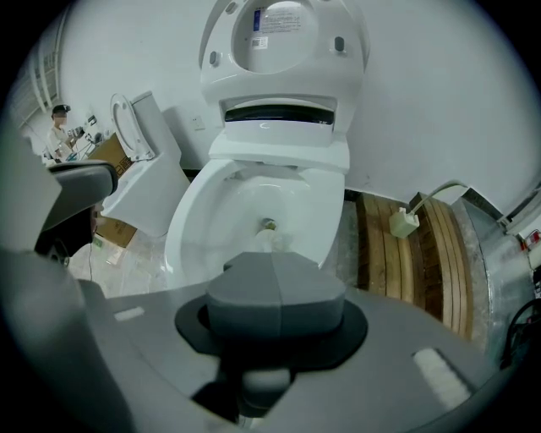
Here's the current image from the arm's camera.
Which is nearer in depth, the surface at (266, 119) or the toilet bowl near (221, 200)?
The surface at (266, 119).
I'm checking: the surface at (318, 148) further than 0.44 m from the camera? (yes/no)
No.
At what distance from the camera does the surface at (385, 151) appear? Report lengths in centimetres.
42.1 cm.
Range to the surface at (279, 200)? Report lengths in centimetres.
44.9 cm.
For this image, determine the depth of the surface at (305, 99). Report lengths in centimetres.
23.3 cm.
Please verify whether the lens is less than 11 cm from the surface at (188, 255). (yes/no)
No.
